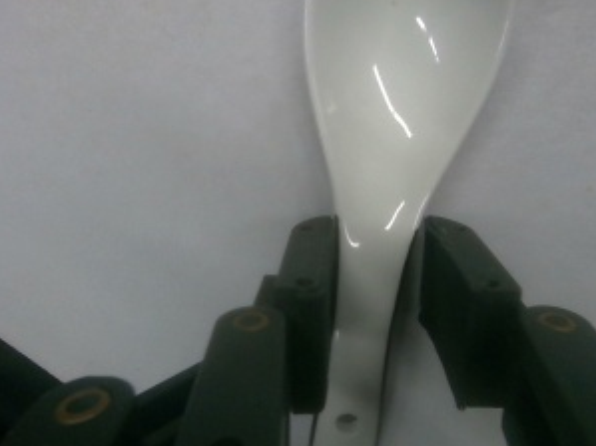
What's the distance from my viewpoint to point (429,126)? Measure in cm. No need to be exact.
It's 8 centimetres away.
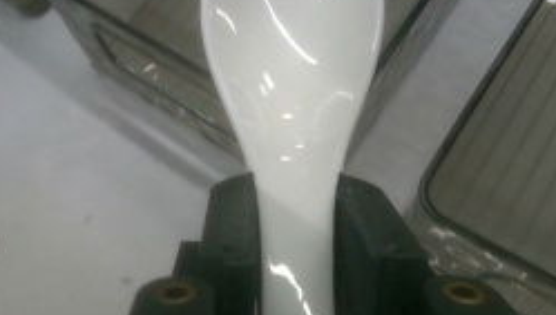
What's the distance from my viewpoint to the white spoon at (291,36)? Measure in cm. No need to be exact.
It's 9 centimetres away.
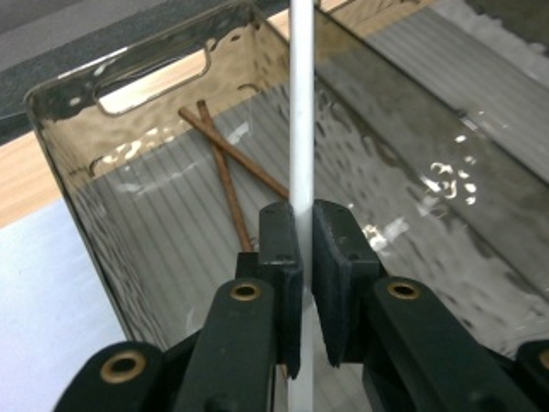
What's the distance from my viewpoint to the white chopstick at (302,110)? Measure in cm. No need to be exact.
It's 9 centimetres away.
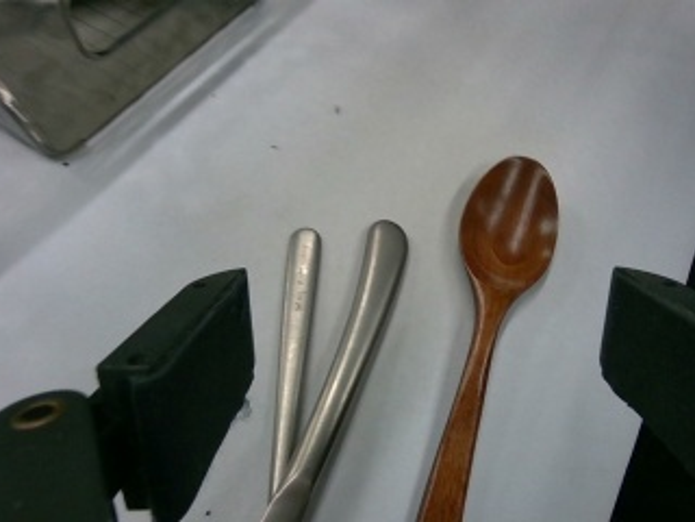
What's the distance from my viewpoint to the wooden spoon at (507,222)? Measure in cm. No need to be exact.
It's 19 centimetres away.
